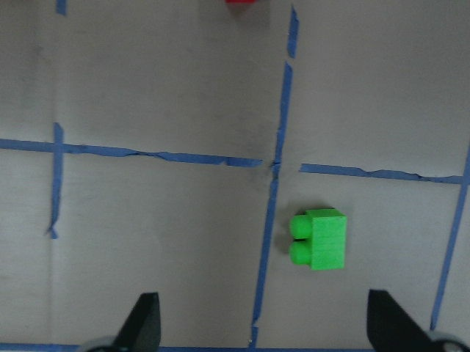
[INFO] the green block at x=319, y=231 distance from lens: 37.6 centimeters.
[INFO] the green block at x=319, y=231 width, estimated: 5.7 centimeters.
